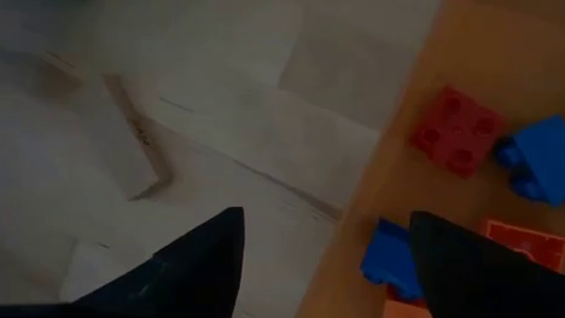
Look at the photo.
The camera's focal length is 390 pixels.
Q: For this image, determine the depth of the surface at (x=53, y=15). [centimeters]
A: ~25.8cm
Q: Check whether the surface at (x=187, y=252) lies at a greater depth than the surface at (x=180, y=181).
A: No
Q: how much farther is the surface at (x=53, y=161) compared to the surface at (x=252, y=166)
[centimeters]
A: ~3.8cm
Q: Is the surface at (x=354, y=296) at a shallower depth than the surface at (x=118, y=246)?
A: Yes
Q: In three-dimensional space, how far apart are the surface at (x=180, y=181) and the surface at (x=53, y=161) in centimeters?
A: ~9.4cm
